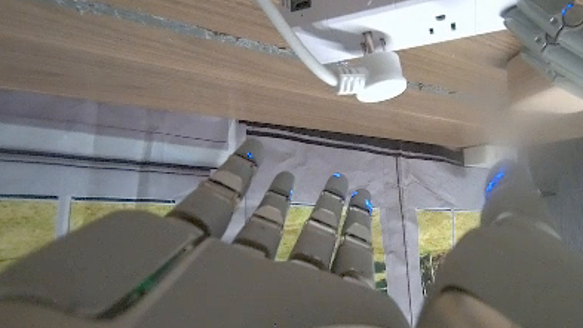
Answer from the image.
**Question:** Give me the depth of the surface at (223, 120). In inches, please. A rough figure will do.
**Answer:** ~23 inches

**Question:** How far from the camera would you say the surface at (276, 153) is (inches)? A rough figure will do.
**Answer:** ~24 inches

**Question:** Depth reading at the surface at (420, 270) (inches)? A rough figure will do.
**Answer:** ~27 inches

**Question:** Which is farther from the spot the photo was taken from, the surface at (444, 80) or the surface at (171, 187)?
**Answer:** the surface at (171, 187)

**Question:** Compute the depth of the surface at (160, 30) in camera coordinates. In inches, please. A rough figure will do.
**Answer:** ~13 inches

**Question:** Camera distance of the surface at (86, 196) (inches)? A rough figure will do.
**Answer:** ~20 inches

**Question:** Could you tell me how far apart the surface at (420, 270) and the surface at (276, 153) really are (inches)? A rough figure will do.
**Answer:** ~16 inches

